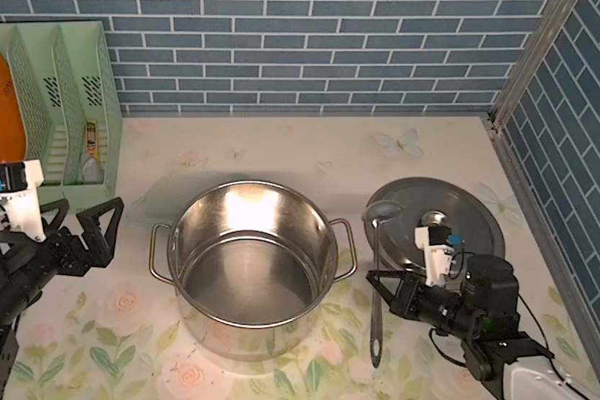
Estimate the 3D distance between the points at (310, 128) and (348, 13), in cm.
28.0
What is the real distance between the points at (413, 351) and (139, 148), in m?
0.68
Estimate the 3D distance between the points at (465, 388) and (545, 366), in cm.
28.2
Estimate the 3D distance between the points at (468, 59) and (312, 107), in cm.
35.0
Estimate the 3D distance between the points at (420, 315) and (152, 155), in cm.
63.8
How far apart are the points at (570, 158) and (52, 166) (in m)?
1.05
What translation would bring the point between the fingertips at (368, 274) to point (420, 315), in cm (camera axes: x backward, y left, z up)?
9.1, -5.0, -4.0
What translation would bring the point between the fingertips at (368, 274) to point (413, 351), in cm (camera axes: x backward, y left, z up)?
-2.9, -8.2, -13.5
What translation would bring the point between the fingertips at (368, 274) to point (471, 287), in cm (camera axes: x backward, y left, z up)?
16.3, -9.1, 1.8
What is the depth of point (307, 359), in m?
0.87
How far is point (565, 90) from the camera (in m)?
1.05
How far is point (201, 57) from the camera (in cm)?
113.7
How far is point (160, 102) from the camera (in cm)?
124.1
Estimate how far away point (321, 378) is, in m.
0.86
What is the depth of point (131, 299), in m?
0.94
